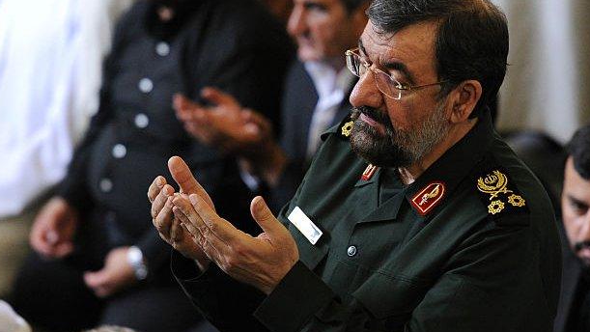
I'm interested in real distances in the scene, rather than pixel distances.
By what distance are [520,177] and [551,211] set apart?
0.07 metres

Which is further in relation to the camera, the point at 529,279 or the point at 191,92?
the point at 191,92

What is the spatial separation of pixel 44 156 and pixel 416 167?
4.97 metres

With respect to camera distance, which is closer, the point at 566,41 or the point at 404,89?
the point at 404,89

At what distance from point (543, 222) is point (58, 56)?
17.2 feet

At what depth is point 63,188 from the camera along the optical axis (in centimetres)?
895

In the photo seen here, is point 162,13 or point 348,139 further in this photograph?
point 162,13

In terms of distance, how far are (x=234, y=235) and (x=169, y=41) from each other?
4721 millimetres

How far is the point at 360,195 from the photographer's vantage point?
445 centimetres

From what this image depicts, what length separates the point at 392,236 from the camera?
429cm

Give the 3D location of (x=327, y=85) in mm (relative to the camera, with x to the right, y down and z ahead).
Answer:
(97, -239, 8159)

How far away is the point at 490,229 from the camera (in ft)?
13.5

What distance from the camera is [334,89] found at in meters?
8.15

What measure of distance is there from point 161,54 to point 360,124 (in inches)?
174

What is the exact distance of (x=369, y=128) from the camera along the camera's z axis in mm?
4204

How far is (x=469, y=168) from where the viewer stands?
428 centimetres

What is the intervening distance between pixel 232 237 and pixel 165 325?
404 centimetres

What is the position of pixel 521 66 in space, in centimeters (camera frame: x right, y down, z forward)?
(73, -32, 887)

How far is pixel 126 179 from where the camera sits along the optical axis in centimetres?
859

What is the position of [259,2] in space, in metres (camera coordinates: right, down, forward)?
(-0.11, -0.52, 8.70)

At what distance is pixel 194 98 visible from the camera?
334 inches
